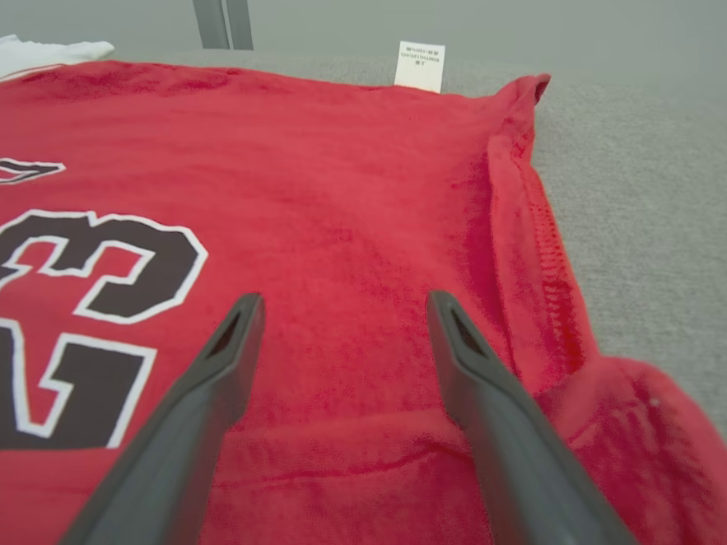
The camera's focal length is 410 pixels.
Prompt: A puck slides from the garment at (149, 189) horizontally toward the left border of the image. Will it go over the image's central vertical line?
Response: No.

Prompt: Which half of the photo should I crop off to remove the garment at (149, 189), right or left?
Response: Left.

